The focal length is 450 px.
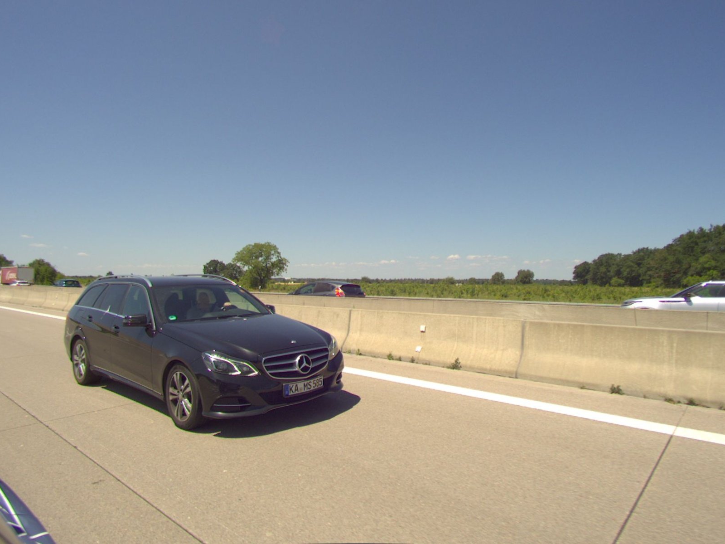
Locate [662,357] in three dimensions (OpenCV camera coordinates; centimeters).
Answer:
(367, 102, 553)

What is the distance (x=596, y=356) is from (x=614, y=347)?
0.26 metres

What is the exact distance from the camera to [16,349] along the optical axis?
9.50 meters

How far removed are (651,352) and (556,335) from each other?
113 cm

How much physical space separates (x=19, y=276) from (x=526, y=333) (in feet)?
308

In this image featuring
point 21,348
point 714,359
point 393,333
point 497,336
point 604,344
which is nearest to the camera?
point 714,359

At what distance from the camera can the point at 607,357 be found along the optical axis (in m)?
5.88

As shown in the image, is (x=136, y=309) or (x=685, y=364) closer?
(x=685, y=364)

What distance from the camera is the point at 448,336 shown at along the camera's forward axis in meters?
7.45

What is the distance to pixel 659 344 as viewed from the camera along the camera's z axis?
5.57m

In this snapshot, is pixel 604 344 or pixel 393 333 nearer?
pixel 604 344

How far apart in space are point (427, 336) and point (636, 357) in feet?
10.2

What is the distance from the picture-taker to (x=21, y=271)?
77.9 m

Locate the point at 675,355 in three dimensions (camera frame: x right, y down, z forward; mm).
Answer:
(3748, 974, 5423)

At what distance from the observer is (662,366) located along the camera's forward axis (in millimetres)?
5517

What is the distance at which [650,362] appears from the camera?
5.56m

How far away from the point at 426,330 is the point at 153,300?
4.95 metres

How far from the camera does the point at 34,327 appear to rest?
46.1 feet

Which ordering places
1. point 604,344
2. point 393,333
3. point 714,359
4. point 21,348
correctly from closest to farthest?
1. point 714,359
2. point 604,344
3. point 393,333
4. point 21,348

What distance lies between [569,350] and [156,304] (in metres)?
6.84

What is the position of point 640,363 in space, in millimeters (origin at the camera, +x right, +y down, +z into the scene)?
(3443, 1097, 5610)

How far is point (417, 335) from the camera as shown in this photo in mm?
7792

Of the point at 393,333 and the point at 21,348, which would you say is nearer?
the point at 393,333
